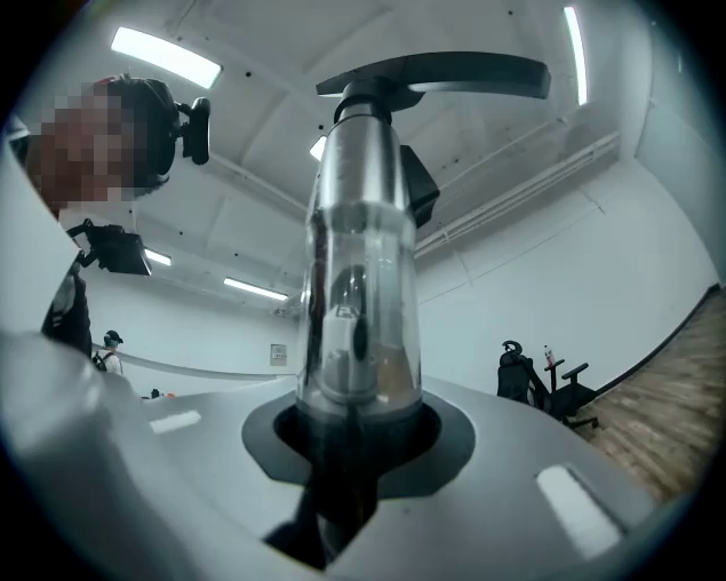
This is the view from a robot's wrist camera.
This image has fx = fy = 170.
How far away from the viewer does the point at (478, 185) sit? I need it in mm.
2188

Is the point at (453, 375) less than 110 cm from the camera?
No.

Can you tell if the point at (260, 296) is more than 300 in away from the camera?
No.

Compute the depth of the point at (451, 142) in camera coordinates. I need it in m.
1.812

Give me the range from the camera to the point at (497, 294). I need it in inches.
78.2

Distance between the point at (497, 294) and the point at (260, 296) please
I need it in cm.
467.2

